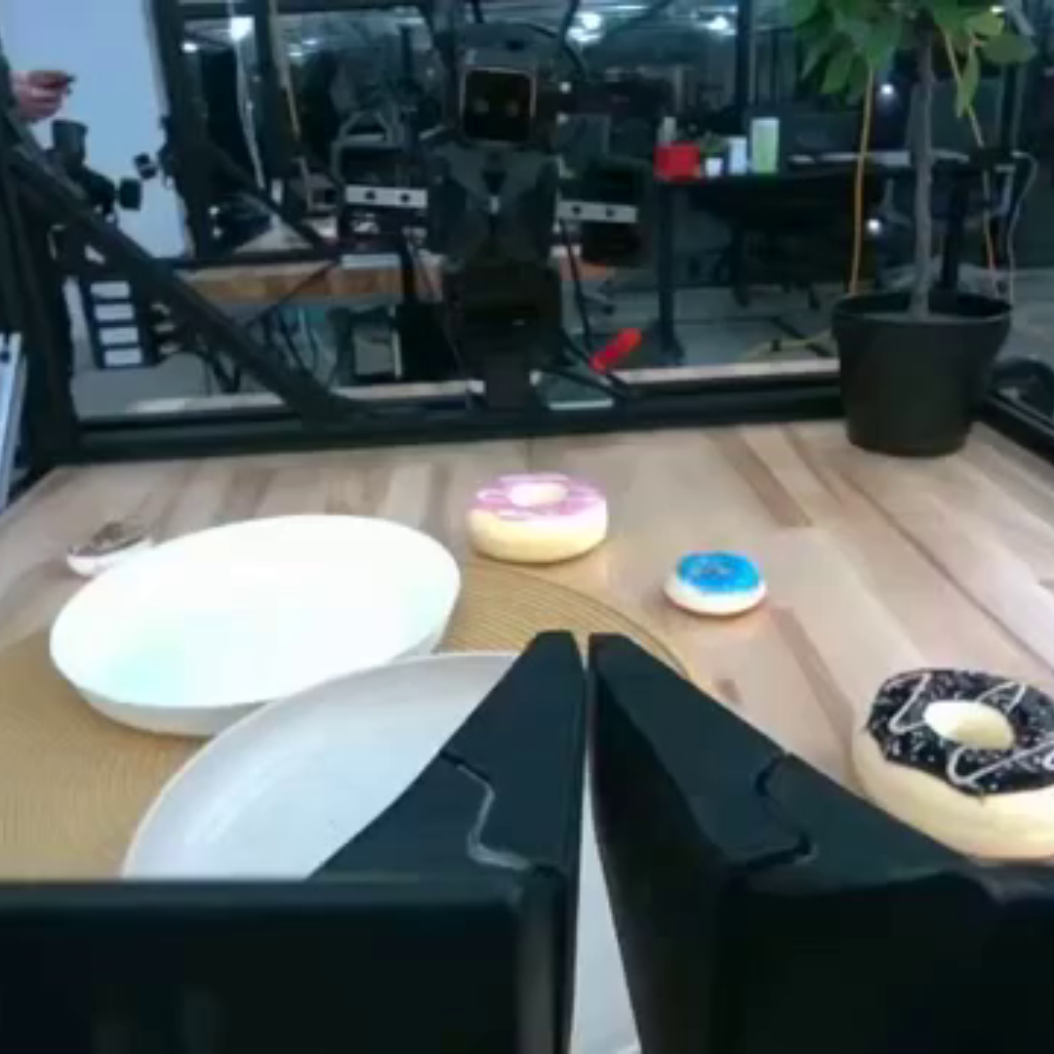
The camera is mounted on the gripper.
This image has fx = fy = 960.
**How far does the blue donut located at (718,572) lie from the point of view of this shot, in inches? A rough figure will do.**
19 in or so.

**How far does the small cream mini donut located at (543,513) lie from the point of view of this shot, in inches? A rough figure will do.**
21 in or so.

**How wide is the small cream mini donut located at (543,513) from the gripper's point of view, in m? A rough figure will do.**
Maybe 0.08 m.

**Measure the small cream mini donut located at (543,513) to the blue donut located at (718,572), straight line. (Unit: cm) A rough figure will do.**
I'd say 11 cm.

